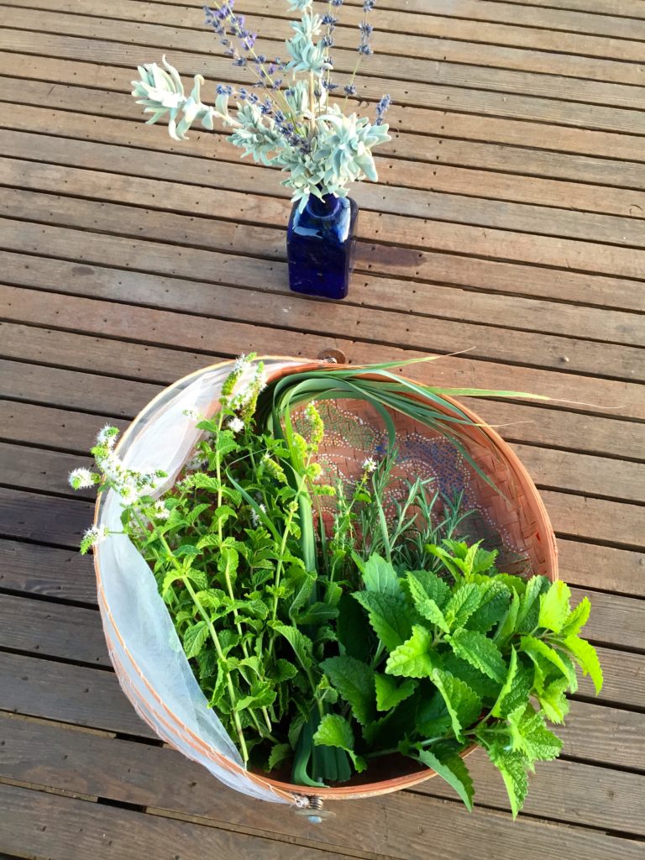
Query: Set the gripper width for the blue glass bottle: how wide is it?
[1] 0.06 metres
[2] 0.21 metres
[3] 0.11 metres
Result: 1
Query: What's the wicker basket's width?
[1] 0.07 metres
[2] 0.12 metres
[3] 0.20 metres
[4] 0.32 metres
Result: 4
